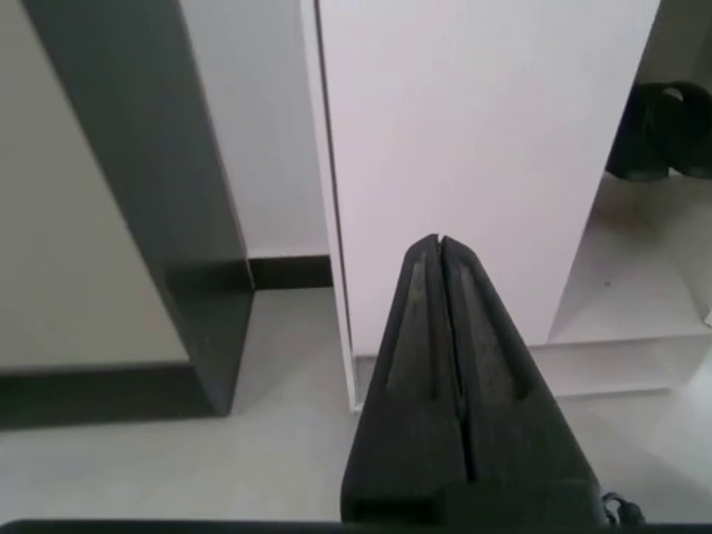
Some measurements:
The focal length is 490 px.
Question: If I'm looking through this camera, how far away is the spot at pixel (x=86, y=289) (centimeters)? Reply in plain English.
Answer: Roughly 53.9 cm from the viewpoint.

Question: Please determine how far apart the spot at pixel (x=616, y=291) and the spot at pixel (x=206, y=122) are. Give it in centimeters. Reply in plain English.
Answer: It's about 62.6 cm.

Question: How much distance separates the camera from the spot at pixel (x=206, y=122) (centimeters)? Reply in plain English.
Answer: It's about 69.7 cm away.

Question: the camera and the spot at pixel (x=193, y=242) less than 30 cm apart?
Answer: No.

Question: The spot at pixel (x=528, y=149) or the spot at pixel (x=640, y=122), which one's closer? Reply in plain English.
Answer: That would be the spot at pixel (x=528, y=149).

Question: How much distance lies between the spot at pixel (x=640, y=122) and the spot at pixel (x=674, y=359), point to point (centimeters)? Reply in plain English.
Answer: That's roughly 35.0 cm.

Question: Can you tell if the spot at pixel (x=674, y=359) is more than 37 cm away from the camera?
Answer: Yes.

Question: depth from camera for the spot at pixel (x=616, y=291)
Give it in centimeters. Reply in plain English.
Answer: Around 67.3 cm.

